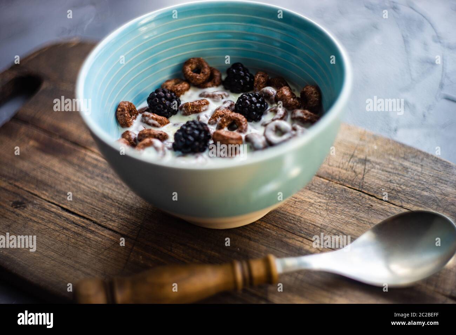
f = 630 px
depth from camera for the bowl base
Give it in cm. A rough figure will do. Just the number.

32

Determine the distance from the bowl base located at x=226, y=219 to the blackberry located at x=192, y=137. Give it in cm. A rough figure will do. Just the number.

5

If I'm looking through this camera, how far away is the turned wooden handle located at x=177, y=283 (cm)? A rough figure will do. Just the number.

29

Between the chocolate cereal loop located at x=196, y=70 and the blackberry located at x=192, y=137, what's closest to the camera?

blackberry

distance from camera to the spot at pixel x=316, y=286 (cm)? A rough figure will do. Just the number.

32

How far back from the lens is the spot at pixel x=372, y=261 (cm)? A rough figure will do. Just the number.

32

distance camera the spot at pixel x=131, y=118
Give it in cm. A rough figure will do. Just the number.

36

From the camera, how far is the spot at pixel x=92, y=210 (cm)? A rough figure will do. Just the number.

36

